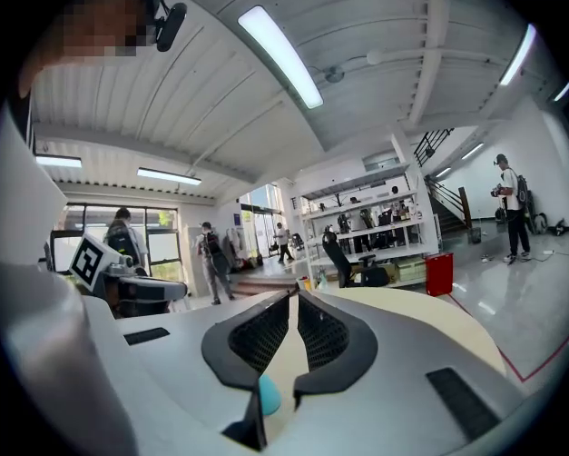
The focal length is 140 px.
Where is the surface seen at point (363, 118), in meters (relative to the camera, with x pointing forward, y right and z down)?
(1.771, 1.351, -1.894)

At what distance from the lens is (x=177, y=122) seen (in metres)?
1.304

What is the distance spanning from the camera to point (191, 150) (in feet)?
6.391

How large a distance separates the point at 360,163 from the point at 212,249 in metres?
8.208

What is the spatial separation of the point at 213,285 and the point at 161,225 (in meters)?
2.496

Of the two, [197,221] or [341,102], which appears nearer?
[341,102]

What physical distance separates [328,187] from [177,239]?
4238 millimetres

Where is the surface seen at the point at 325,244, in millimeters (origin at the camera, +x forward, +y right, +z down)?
(1628, 499, 207)

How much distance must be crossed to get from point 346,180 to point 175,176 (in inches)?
114.52

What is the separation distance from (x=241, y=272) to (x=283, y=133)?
4.143 meters

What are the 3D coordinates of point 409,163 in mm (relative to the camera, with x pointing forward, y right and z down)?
(1444, 1817, -930)

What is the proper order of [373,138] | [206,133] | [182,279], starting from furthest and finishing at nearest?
[182,279] > [373,138] > [206,133]

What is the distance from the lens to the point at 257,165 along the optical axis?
2.978 m

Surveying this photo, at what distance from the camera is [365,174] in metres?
1.777

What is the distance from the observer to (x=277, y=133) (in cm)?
204.8

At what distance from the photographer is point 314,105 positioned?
1.209 metres

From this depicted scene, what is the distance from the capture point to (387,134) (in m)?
1.850

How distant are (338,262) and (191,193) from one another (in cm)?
422.2

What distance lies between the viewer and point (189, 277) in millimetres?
3201

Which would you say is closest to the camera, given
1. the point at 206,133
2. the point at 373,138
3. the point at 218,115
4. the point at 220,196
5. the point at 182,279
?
the point at 218,115

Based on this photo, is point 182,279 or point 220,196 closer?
point 182,279

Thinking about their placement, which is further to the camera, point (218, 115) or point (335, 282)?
point (335, 282)

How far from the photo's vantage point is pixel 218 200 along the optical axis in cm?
432.1
